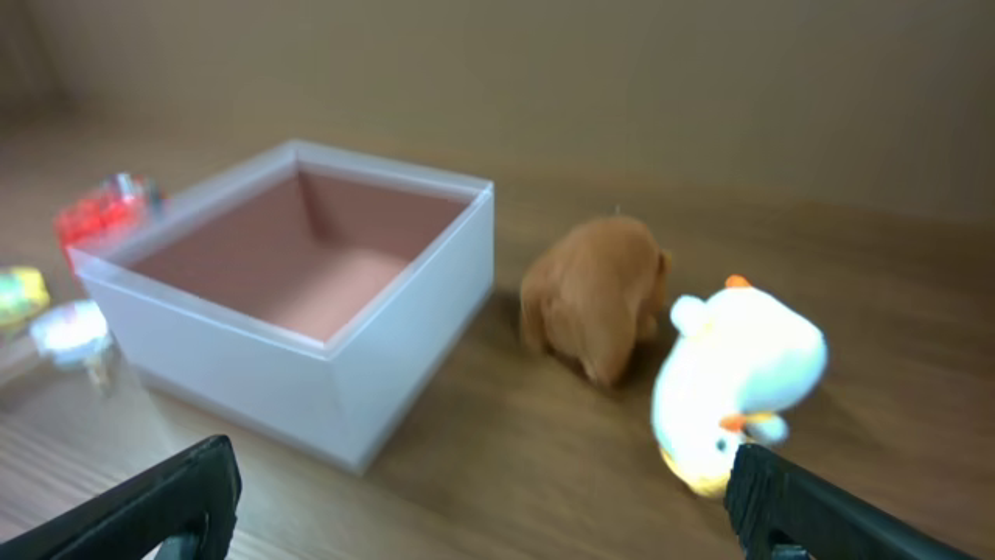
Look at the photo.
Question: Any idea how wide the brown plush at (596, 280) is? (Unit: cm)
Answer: 9.4

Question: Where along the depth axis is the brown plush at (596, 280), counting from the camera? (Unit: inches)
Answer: 12.2

